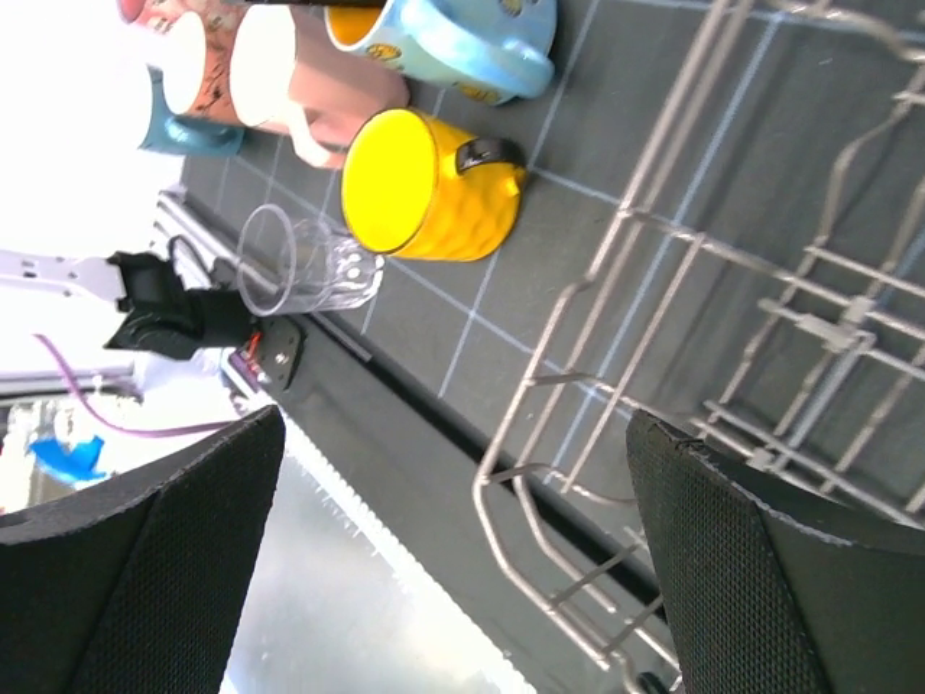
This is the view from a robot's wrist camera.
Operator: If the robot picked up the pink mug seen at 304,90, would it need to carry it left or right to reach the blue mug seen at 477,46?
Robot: Right.
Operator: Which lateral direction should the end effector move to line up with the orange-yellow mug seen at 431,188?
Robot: Left.
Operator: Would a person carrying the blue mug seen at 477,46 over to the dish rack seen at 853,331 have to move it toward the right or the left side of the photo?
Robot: Right.
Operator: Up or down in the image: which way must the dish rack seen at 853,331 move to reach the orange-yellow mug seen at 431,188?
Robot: Up.
